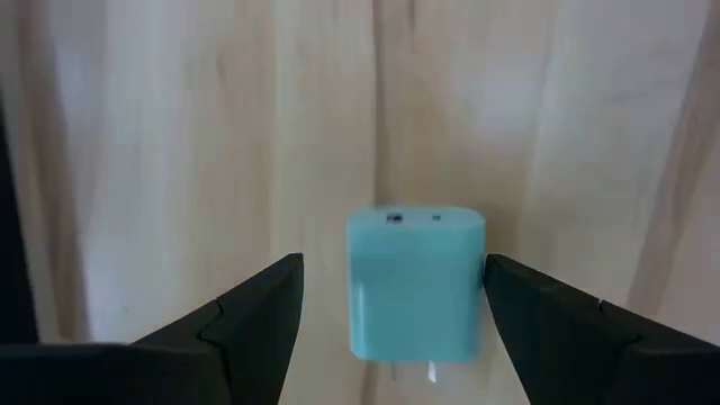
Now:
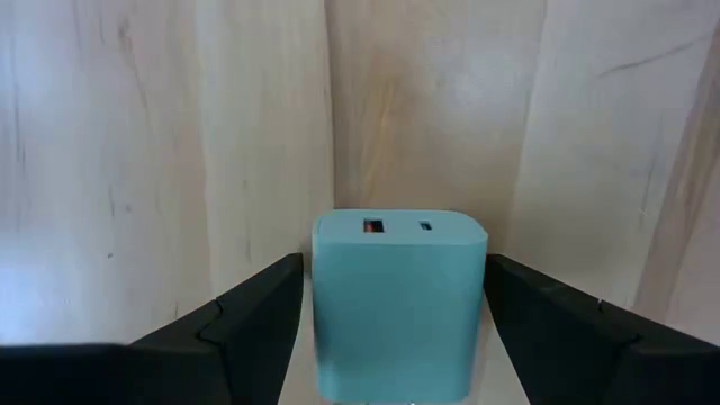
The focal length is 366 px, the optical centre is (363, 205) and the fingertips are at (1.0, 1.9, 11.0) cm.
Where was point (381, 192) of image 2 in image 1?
[414, 195]
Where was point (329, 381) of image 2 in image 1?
[361, 343]
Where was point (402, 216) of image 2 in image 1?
[422, 211]
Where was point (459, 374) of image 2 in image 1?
[464, 339]
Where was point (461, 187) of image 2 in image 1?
[479, 192]
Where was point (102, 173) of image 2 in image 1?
[193, 180]
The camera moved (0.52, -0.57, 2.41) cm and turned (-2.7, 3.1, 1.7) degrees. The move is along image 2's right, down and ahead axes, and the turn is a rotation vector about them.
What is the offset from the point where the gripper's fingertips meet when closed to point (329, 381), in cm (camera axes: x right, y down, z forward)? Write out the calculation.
In image 1: (361, 343)
Lens distortion: small
With the camera's turn undone = (361, 343) rotated by (2.7, -3.1, -1.7) degrees = (345, 324)
Disparity in y = 324 − 381 = -57 px
Pixels from centre = 324 − 205 = 119 px
Depth = (focal length × move down − pixels from centre × move ahead) ÷ disparity = (366 × (-0.57) − 119 × 2.41) ÷ (-57) = (-208.62 − 286.79) ÷ (-57) = -495.41 ÷ (-57) = 8.7 cm
Right of the camera = (x − centre x) × depth ÷ focal length = (329 − 363) × 8.7 ÷ 366 = -0.8 cm
Down from the camera = (y − centre y) × depth ÷ focal length = (381 − 205) × 8.7 ÷ 366 = 4.2 cm
Offset = (right, down, depth) − fingertips = (-0.8, 4.2, 8.7) − (1.0, 1.9, 11.0) = (-1.8, 2.3, -2.3) cm
Between the fingers? maybe
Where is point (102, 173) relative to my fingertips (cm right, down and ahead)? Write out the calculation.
In image 1: (193, 180)
Lens distortion: small
With the camera's turn undone = (193, 180) rotated by (2.7, -3.1, -1.7) degrees = (167, 167)
Disparity in x = 167 − 102 = 65 px
Pixels from centre = 167 − 363 = -196 px
Depth = (focal length × move right − pixels from centre × move ahead) ÷ disparity = (366 × 0.52 − (-196) × 2.41) ÷ 65 = (190.32 − (-472.36)) ÷ 65 = 662.68 ÷ 65 = 10.2 cm
Right of the camera = (x − centre x) × depth ÷ focal length = (102 − 363) × 10.2 ÷ 366 = -7.3 cm
Down from the camera = (y − centre y) × depth ÷ focal length = (173 − 205) × 10.2 ÷ 366 = -0.9 cm
Offset = (right, down, depth) − fingertips = (-7.3, -0.9, 10.2) − (1.0, 1.9, 11.0) = (-8.3, -2.8, -0.8) cm
Between the fingers? no
